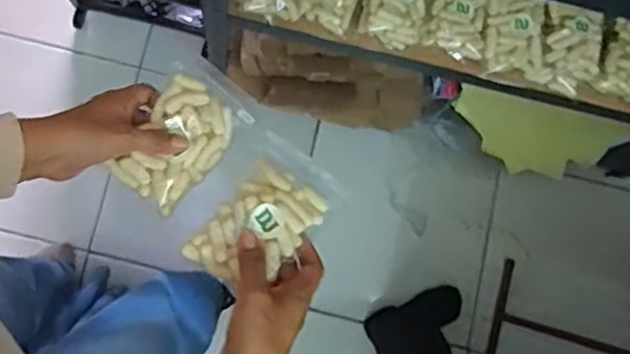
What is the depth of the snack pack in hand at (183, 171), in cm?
60.4
